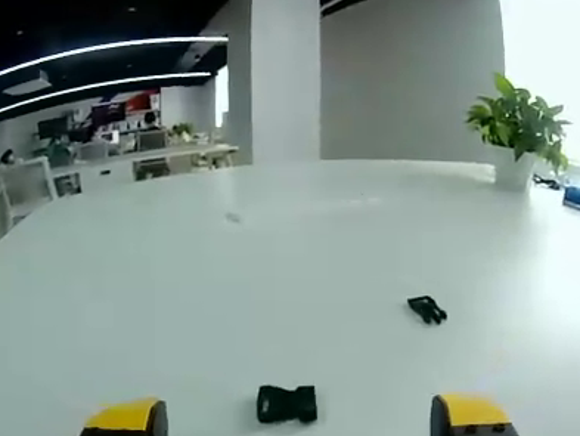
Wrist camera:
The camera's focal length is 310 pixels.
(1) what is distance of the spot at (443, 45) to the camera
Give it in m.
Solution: Roughly 2.236 meters
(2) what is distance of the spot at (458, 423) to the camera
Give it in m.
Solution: Roughly 0.075 meters
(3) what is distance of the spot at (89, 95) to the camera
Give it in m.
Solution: Roughly 4.568 meters
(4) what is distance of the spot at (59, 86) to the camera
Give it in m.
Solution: Roughly 4.132 meters
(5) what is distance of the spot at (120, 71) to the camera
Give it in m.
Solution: Roughly 4.517 meters
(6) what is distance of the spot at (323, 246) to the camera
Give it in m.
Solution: Roughly 0.333 meters
